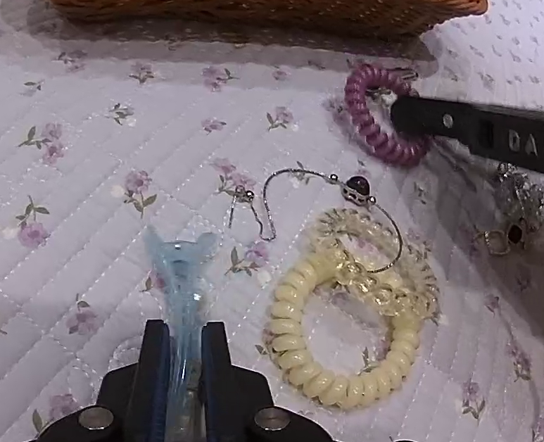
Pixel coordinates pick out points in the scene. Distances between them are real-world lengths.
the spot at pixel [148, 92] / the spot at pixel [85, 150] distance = 4.4 centimeters.
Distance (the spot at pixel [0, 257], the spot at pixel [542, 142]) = 17.6 centimeters.
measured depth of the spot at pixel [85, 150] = 14.8 centimeters.
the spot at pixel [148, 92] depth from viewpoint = 17.7 centimeters.
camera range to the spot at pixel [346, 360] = 13.8 centimeters.
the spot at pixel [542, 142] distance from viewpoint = 11.9 centimeters.
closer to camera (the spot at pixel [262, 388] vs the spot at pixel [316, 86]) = The spot at pixel [262, 388].
